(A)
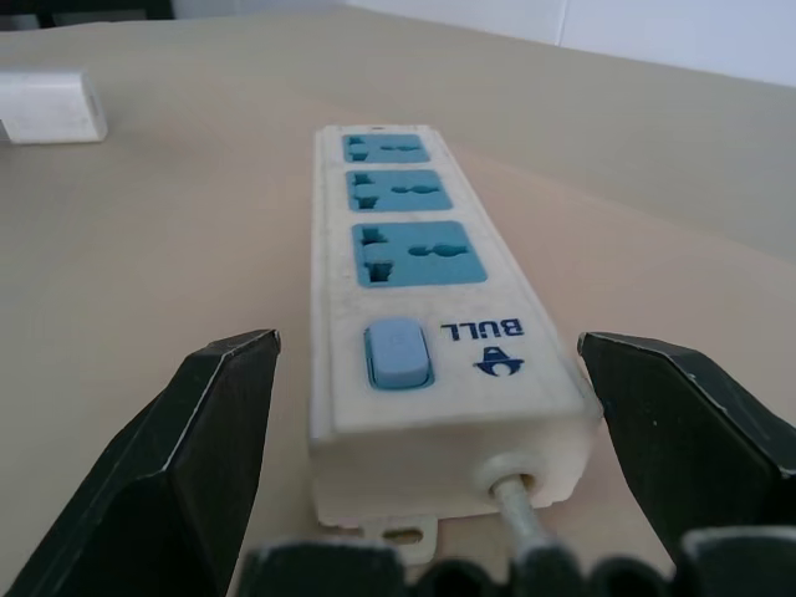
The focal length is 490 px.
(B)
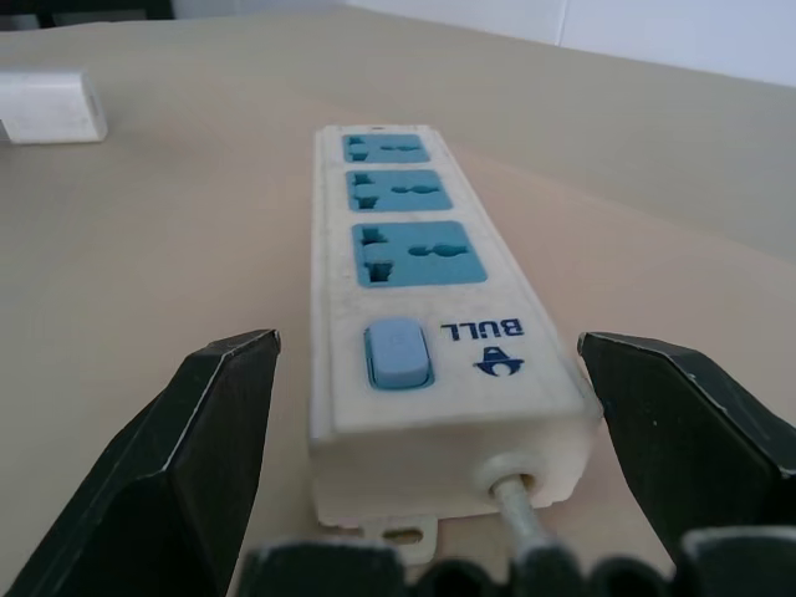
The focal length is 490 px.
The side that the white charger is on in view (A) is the left.
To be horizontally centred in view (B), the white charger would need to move right.
